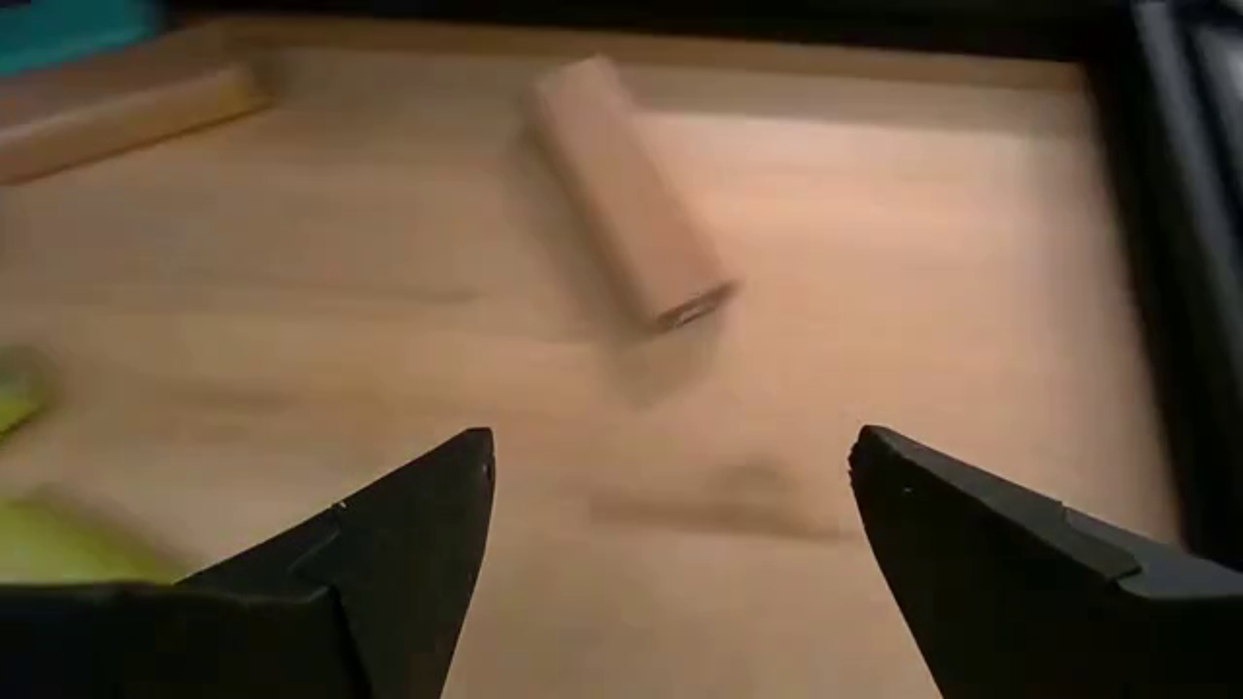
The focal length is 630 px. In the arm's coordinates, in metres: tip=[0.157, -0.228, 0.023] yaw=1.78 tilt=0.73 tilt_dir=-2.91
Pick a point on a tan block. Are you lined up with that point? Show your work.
Tan block: at (612, 195)
Where the gripper would land if it went straight down: (670, 487)
Offset right in the picture ≈ -0.013 m
Offset up in the picture ≈ 0.073 m
Picture right, in the arm's axes = (cos(yaw), sin(yaw)) = (cos(1.78), sin(1.78)) = (-0.208, 0.978)
Picture up, in the arm's axes = (-sin(yaw), cos(yaw)) = (-0.978, -0.208)
Move = offset right × picture right + offset up × picture up = -0.013 × (-0.208, 0.978) + 0.073 × (-0.978, -0.208) = (-0.069, -0.028) m
Target = tip + move = (0.157, -0.228) + (-0.069, -0.028) = (0.088, -0.256) m
Distance to move = √((-0.069)² + (-0.028)²) = 0.074 m
Lined up (within 0.02 m)? 0.074 ≥ 0.02, so no
